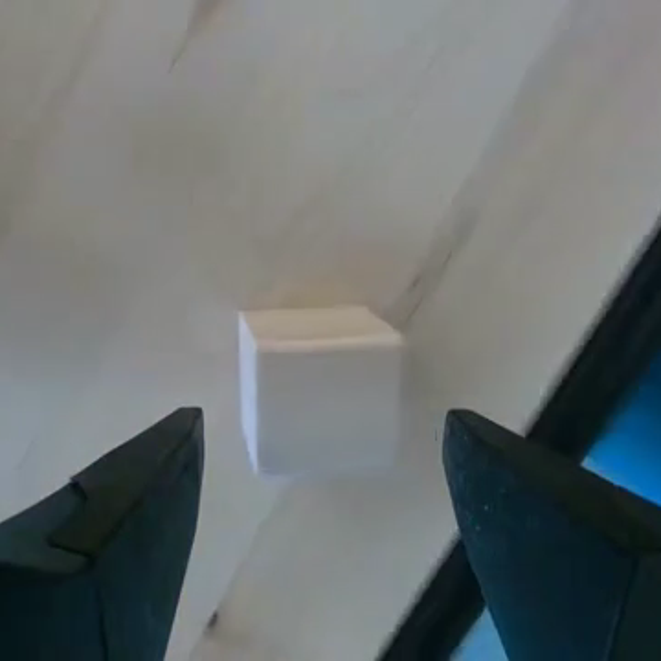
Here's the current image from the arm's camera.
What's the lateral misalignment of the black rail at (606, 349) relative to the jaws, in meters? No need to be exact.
0.08 meters right
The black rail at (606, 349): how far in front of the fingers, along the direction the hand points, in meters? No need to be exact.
0.05 meters
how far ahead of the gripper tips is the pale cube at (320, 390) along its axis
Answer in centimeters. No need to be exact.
1 centimeter
